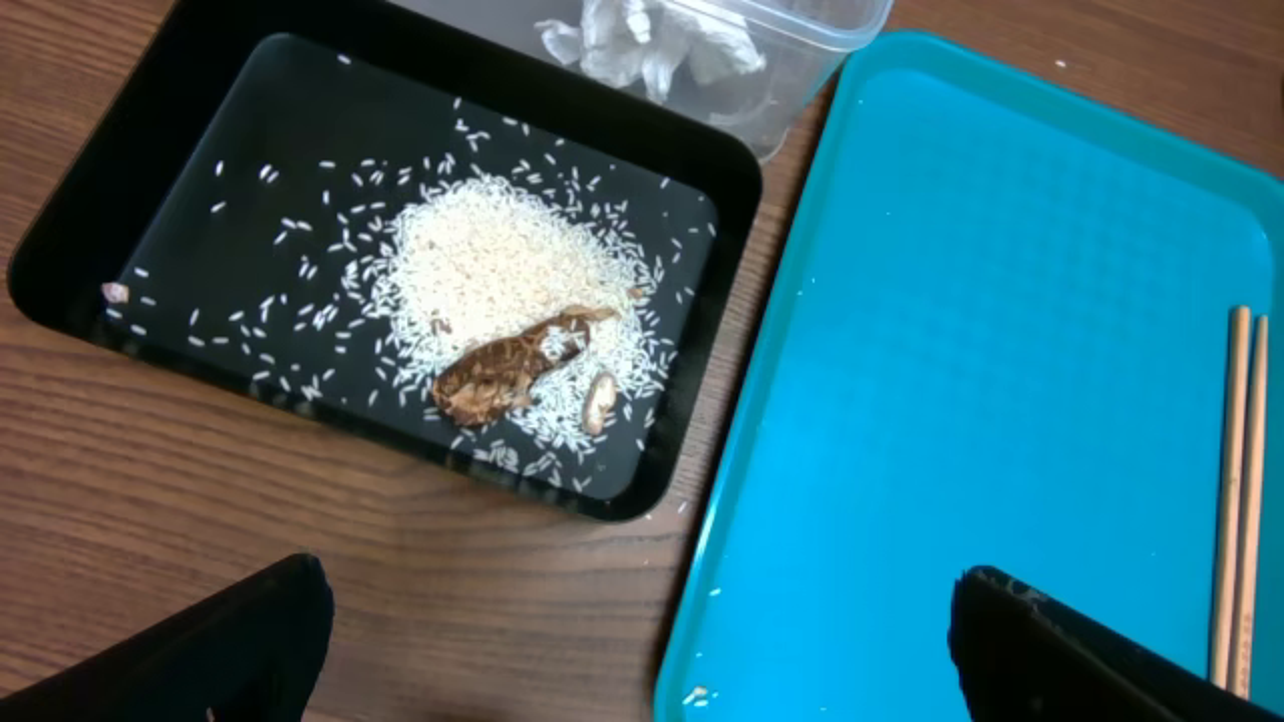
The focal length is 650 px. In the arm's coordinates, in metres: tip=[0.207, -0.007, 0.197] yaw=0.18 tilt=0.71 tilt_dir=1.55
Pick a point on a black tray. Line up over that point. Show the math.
Black tray: pixel (287, 83)
Spot straight below the gripper: (566, 542)
Offset right in the image ≈ -0.144 m
Offset up in the image ≈ 0.216 m
Image right, in the arm's axes = (cos(yaw), sin(yaw)) = (cos(0.18), sin(0.18)) = (0.984, 0.179)
Image up, in the arm's axes = (-sin(yaw), cos(yaw)) = (-0.179, 0.984)
Move = offset right * image right + offset up * image up = -0.144 * (0.984, 0.179) + 0.216 * (-0.179, 0.984) = (-0.180, 0.187) m
Goal = tip + move = (0.207, -0.007) + (-0.180, 0.187) = (0.027, 0.180) m
Distance to move = sqrt((-0.180)^2 + 0.187^2) = 0.260 m
Lined up already (within 0.02 m)? 0.260 >= 0.02, so no
